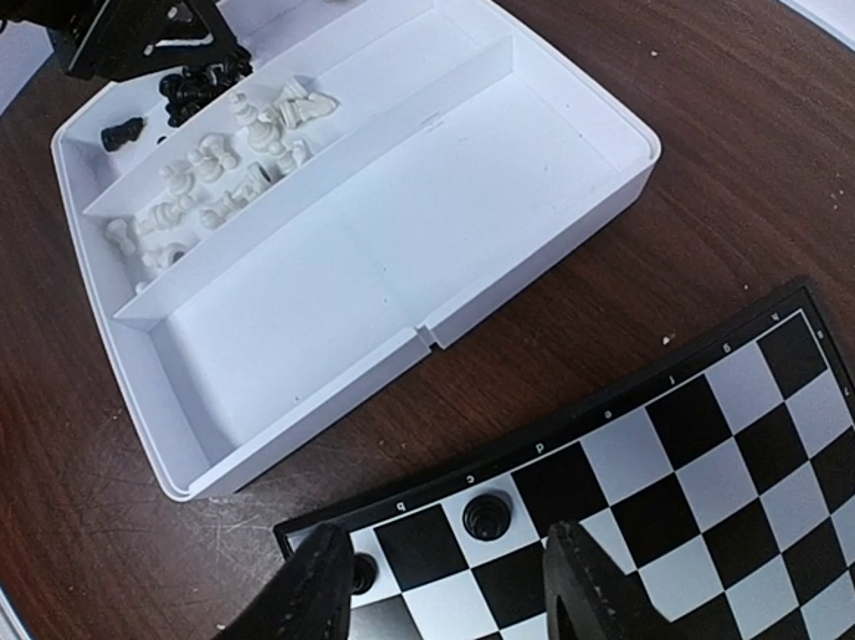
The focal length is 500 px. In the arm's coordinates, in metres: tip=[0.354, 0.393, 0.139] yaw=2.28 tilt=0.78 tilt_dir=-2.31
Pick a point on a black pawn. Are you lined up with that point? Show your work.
Black pawn: pixel (486, 515)
Going straight down, the gripper lands at: (480, 505)
Error right in the image: about 0.002 m
Error up in the image: about -0.003 m
Image right, in the arm's axes = (cos(yaw), sin(yaw)) = (cos(2.28), sin(2.28)) = (-0.651, 0.759)
Image up, in the arm's axes = (-sin(yaw), cos(yaw)) = (-0.759, -0.651)
Move = error right * image right + error up * image up = 0.002 * (-0.651, 0.759) + (-0.003) * (-0.759, -0.651) = (0.001, 0.003) m
New position = tip + move = (0.354, 0.393) + (0.001, 0.003) = (0.355, 0.396) m
Length of the move = sqrt(0.001^2 + 0.003^2) = 0.003 m
Lined up (within 0.02 m)? 0.003 < 0.02, so yes
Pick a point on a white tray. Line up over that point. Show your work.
White tray: pixel (473, 155)
Going straight down, the gripper lands at: (480, 505)
Error right in the image: about 0.003 m
Error up in the image: about 0.173 m
Image right, in the arm's axes = (cos(yaw), sin(yaw)) = (cos(2.28), sin(2.28)) = (-0.651, 0.759)
Image up, in the arm's axes = (-sin(yaw), cos(yaw)) = (-0.759, -0.651)
Move = error right * image right + error up * image up = 0.003 * (-0.651, 0.759) + 0.173 * (-0.759, -0.651) = (-0.133, -0.110) m
New position = tip + move = (0.354, 0.393) + (-0.133, -0.110) = (0.221, 0.283) m
Length of the move = sqrt((-0.133)^2 + (-0.110)^2) = 0.173 m
Lined up already (within 0.02 m)? 0.173 >= 0.02, so no
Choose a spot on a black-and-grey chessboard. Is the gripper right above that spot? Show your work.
Black-and-grey chessboard: pixel (724, 474)
Going straight down, the gripper lands at: (480, 505)
Error right in the image: about 0.107 m
Error up in the image: about 0.003 m
Image right, in the arm's axes = (cos(yaw), sin(yaw)) = (cos(2.28), sin(2.28)) = (-0.651, 0.759)
Image up, in the arm's axes = (-sin(yaw), cos(yaw)) = (-0.759, -0.651)
Move = error right * image right + error up * image up = 0.107 * (-0.651, 0.759) + 0.003 * (-0.759, -0.651) = (-0.072, 0.079) m
New position = tip + move = (0.354, 0.393) + (-0.072, 0.079) = (0.282, 0.472) m
Length of the move = sqrt((-0.072)^2 + 0.079^2) = 0.107 m
Lined up (within 0.02 m)? 0.107 >= 0.02, so no
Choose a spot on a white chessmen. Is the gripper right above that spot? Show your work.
White chessmen: pixel (116, 228)
Going straight down, the gripper lands at: (480, 505)
Error right in the image: about -0.213 m
Error up in the image: about 0.145 m
Image right, in the arm's axes = (cos(yaw), sin(yaw)) = (cos(2.28), sin(2.28)) = (-0.651, 0.759)
Image up, in the arm's axes = (-sin(yaw), cos(yaw)) = (-0.759, -0.651)
Move = error right * image right + error up * image up = -0.213 * (-0.651, 0.759) + 0.145 * (-0.759, -0.651) = (0.029, -0.256) m
New position = tip + move = (0.354, 0.393) + (0.029, -0.256) = (0.383, 0.137) m
Length of the move = sqrt(0.029^2 + (-0.256)^2) = 0.258 m
Lined up (within 0.02 m)? 0.258 >= 0.02, so no
